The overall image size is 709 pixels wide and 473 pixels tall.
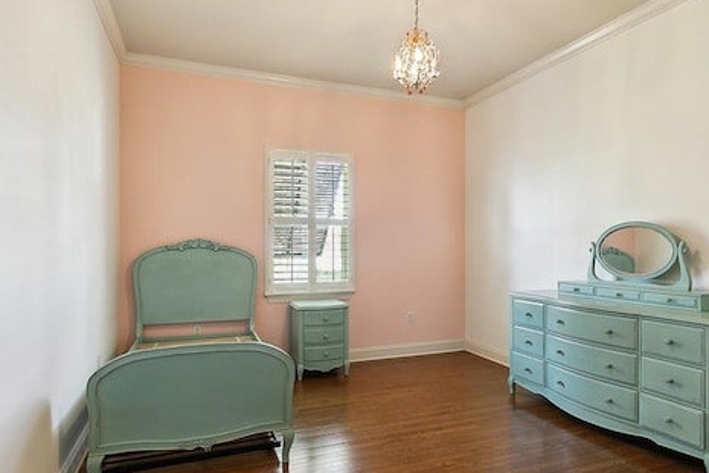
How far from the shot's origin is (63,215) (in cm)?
236

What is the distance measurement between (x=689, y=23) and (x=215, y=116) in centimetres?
392

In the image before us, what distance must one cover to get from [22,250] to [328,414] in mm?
2334

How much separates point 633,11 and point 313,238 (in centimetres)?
336

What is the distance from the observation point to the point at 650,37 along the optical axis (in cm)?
326

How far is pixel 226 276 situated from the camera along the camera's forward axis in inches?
171

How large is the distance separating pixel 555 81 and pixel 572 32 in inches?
19.7

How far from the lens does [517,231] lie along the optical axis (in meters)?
4.56

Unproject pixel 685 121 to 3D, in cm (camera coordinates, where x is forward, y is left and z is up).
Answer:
(301, -224, 77)

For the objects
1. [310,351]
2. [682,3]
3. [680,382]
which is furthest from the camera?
[310,351]

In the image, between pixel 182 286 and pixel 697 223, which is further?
pixel 182 286

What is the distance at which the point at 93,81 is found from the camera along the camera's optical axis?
3152 mm

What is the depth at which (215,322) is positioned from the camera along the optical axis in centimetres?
431

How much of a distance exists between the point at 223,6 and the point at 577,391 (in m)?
3.74

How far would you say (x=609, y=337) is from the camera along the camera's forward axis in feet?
9.49

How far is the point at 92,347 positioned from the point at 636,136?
4.16 m

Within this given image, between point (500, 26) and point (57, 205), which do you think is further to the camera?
point (500, 26)

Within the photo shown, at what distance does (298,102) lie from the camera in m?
4.79

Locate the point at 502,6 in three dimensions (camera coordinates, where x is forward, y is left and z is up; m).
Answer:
(3.28, -1.07, 1.65)

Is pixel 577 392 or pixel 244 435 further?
pixel 577 392

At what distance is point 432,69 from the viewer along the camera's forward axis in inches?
103

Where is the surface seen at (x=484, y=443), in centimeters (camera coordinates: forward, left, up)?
(283, -84, -134)

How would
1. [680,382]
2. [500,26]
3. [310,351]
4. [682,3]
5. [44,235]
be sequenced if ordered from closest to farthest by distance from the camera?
[44,235]
[680,382]
[682,3]
[500,26]
[310,351]
